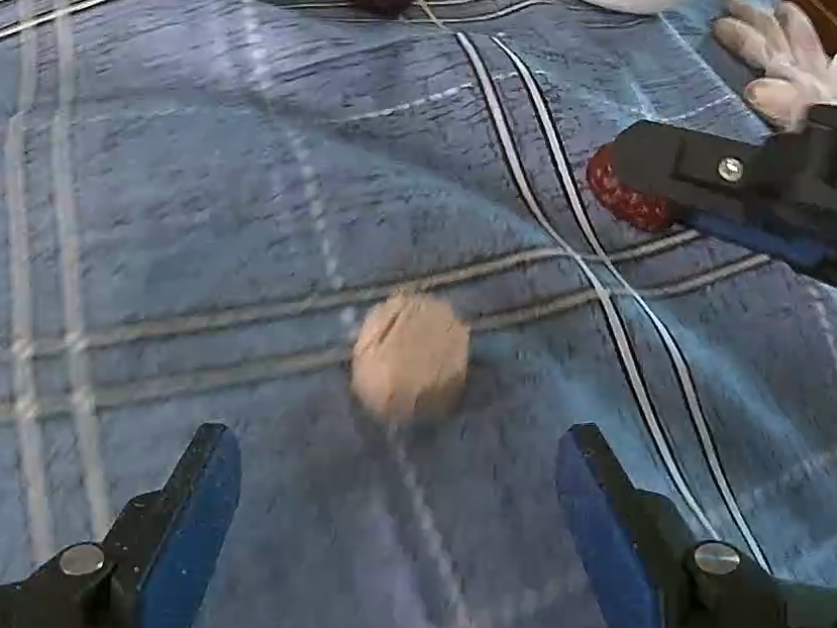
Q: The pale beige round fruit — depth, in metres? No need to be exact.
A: 0.14
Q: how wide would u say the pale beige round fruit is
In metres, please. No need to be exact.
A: 0.03
